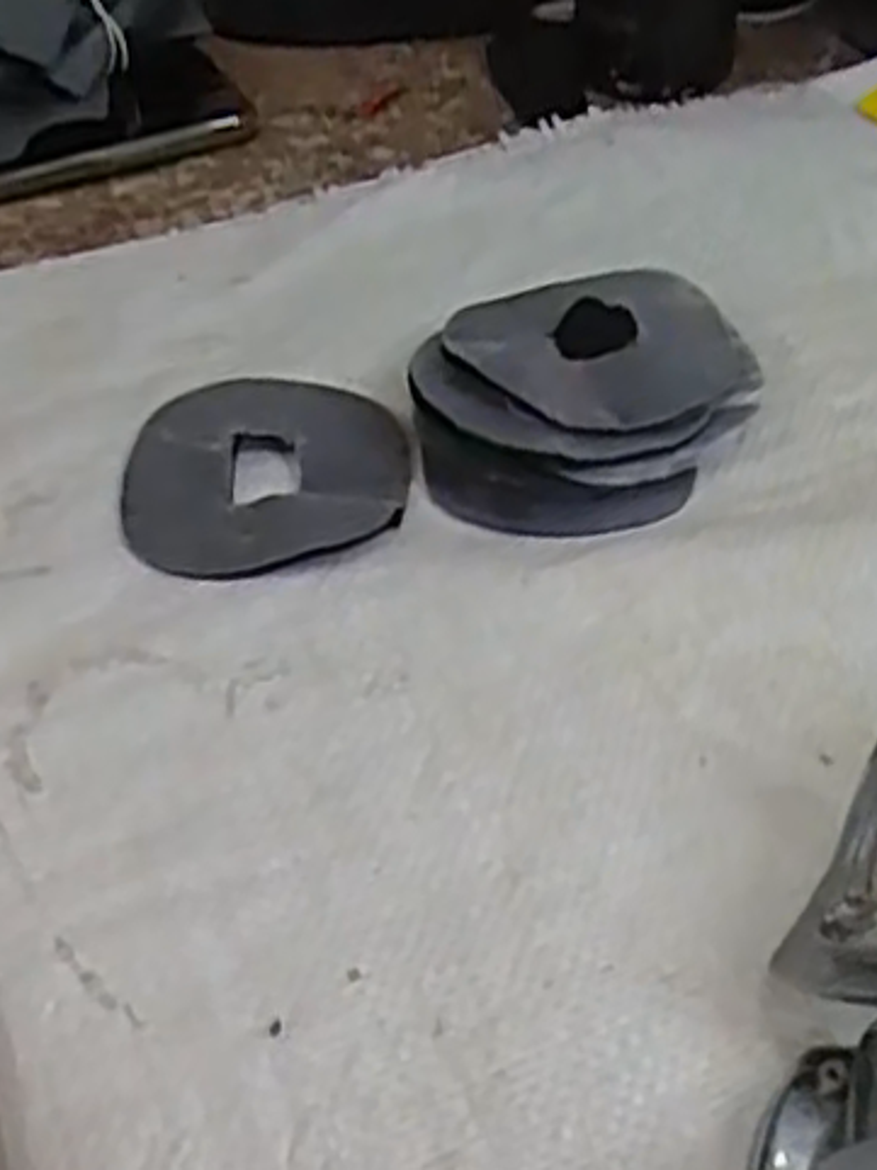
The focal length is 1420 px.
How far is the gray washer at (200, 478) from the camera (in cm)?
39.0
